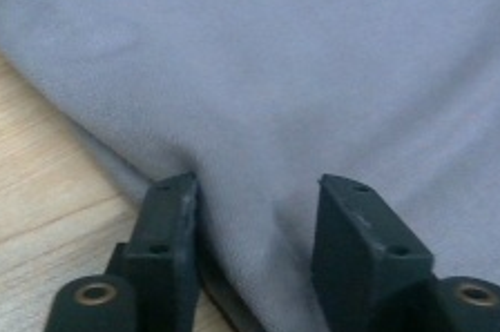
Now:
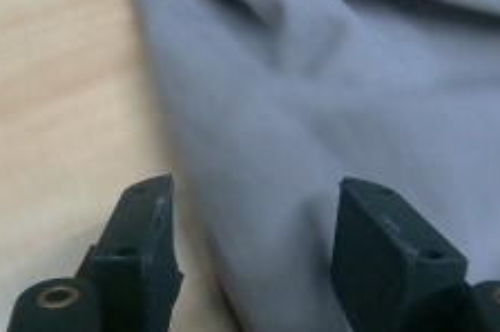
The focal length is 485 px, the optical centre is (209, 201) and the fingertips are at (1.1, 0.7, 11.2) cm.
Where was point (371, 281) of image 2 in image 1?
[348, 281]
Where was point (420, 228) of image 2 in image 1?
[391, 224]
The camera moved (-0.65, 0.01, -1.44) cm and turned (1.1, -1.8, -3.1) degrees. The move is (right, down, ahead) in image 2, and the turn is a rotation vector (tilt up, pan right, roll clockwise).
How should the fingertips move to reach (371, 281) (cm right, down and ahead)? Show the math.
Same point in image 1: (348, 281)
Lens distortion: small
Corrected for the turn = (348, 281) rotated by (-1.1, 1.8, 3.1) degrees = (360, 299)
Parallax in y = 299 - 281 = 18 px
Pixels from centre = 299 - 201 = 98 px
Depth = (focal length * move down - pixels from centre * move ahead) / parallax = (485 * 0.01 - 98 * (-1.44)) / 18 = (4.85 - (-141.12)) / 18 = 145.97 / 18 = 8.1 cm
Right of the camera = (x - centre x) * depth / focal length = (371 - 209) * 8.1 / 485 = 2.7 cm
Down from the camera = (y - centre y) * depth / focal length = (281 - 201) * 8.1 / 485 = 1.3 cm
Offset = (right, down, depth) - fingertips = (2.7, 1.3, 8.1) - (1.1, 0.7, 11.2) = (1.6, 0.6, -3.1) cm
Between the fingers? maybe
